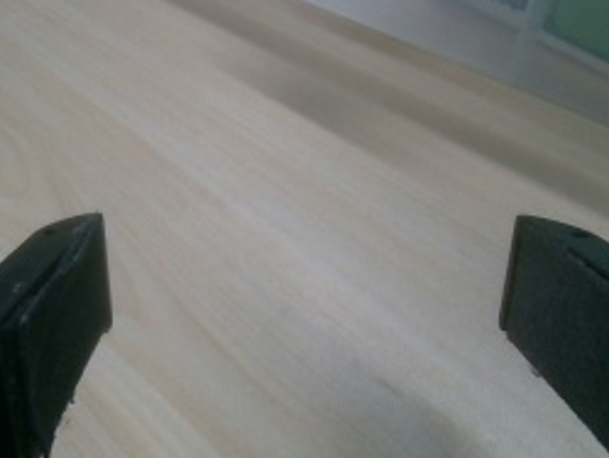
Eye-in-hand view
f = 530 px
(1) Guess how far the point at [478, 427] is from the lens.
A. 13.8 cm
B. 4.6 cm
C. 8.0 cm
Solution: A. 13.8 cm
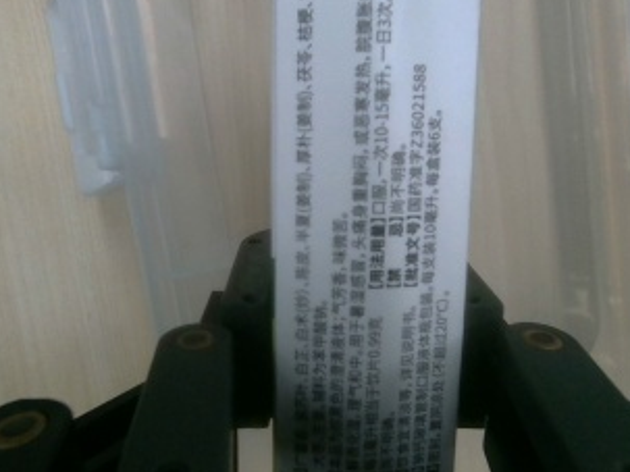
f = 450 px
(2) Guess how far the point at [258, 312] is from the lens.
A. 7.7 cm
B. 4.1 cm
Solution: A. 7.7 cm
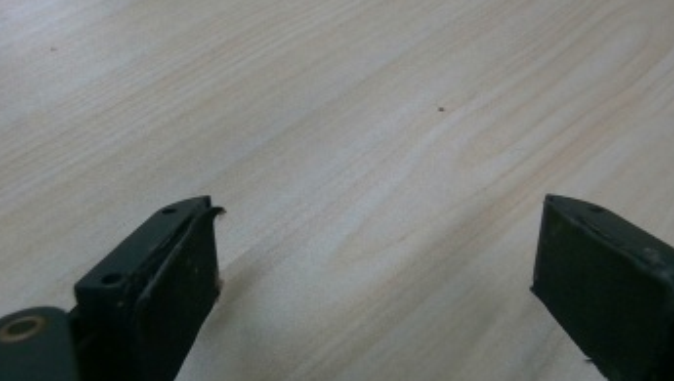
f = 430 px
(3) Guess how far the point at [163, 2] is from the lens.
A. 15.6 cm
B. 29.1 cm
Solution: A. 15.6 cm
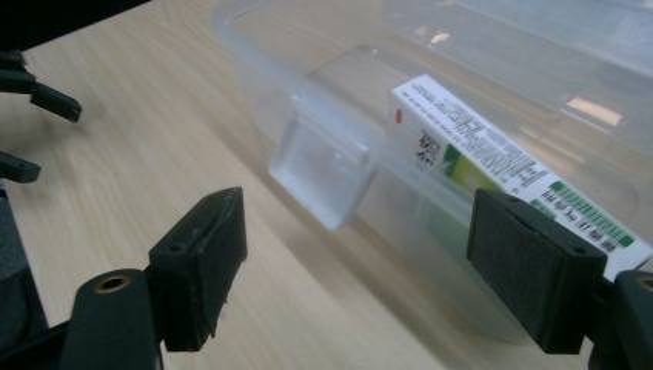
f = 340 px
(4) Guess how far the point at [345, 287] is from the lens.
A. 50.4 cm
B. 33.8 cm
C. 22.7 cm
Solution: C. 22.7 cm
